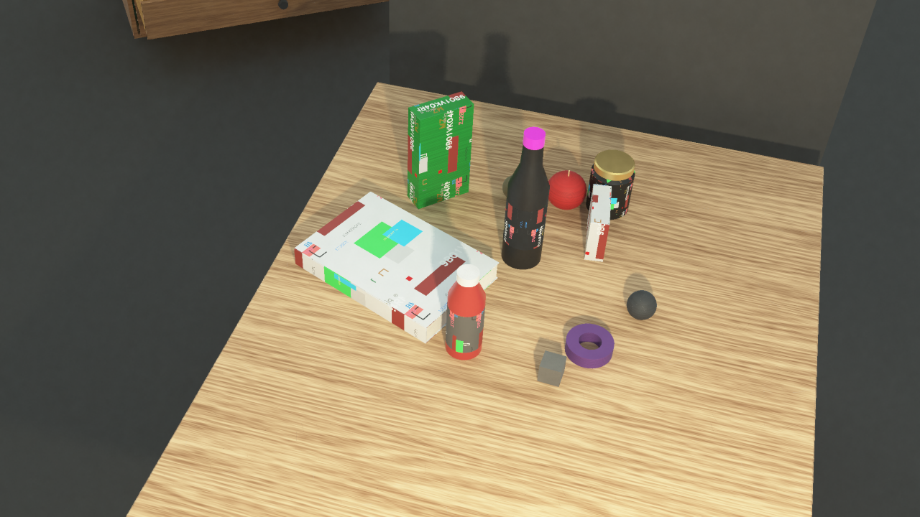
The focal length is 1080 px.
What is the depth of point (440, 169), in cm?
167.1
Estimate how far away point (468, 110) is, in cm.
162.2
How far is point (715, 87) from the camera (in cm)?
190.2
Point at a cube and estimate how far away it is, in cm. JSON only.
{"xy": [551, 368], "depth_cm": 143.5}
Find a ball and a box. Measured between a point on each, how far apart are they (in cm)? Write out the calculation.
Ball: at (641, 304), depth: about 152.0 cm
Box: at (598, 222), depth: about 158.4 cm
Difference in the image plane: about 12.9 cm
Depth difference = 158.4 - 152.0 = 6.4 cm
Total distance = sqrt(difference in the image plane^2 + depth difference^2) = sqrt(12.9^2 + 6.4^2) = 14.4 cm
